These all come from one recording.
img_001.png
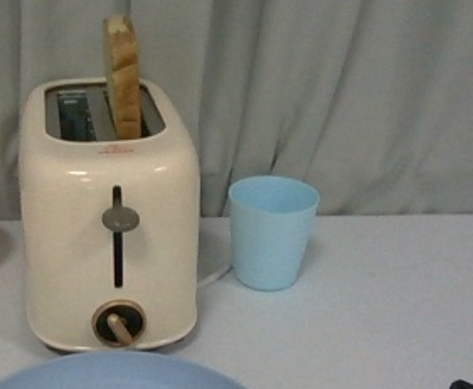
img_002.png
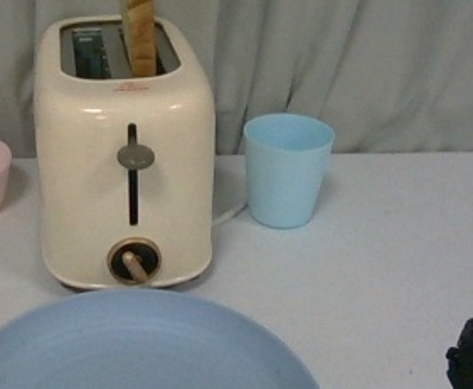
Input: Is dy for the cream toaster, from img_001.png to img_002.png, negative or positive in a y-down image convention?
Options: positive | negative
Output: negative
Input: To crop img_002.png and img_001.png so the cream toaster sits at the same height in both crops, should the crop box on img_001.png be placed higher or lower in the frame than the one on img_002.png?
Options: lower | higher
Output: lower
